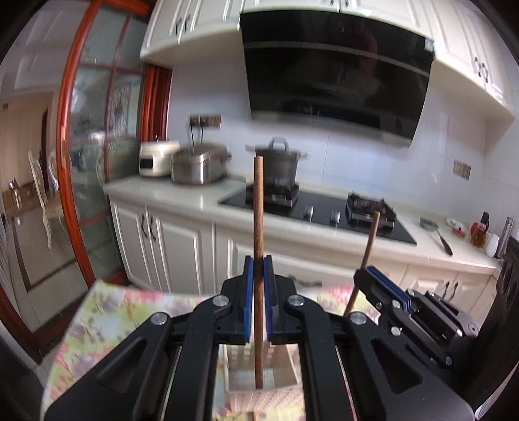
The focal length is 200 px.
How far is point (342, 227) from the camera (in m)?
0.667
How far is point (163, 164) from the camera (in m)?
1.037
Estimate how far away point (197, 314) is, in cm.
6.8
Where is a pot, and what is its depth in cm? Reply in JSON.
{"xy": [280, 163], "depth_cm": 81.1}
